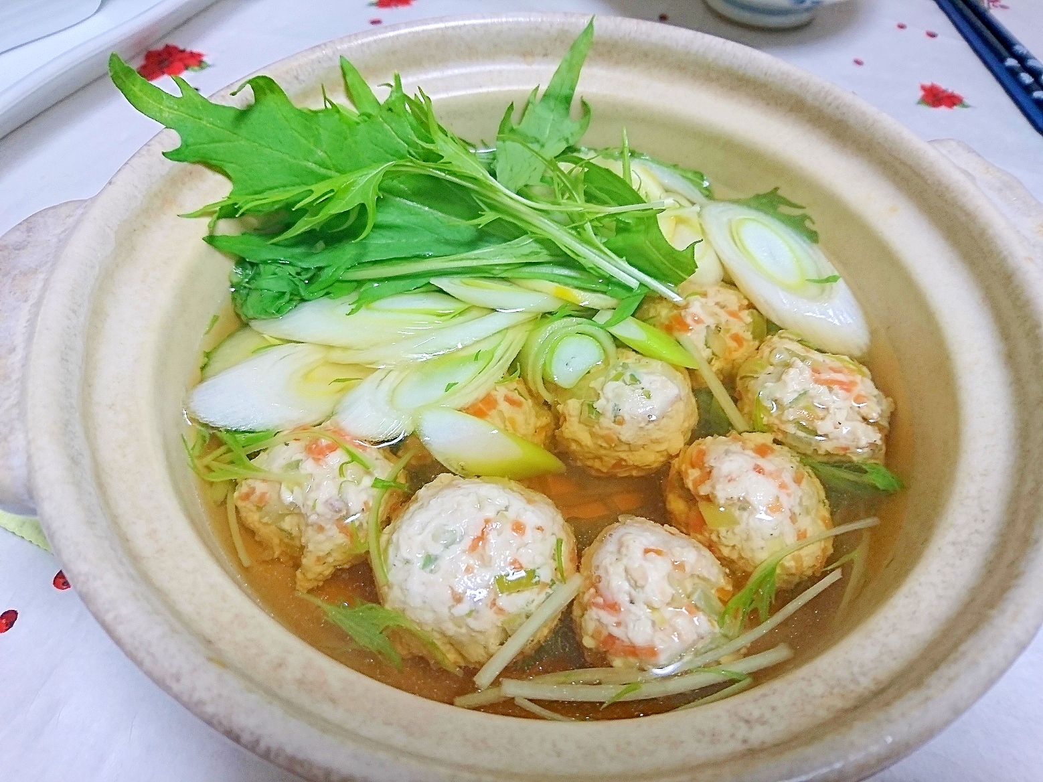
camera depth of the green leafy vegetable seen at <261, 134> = 215 mm
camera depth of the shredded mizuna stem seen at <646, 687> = 179 mm
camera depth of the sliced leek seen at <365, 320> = 229 mm
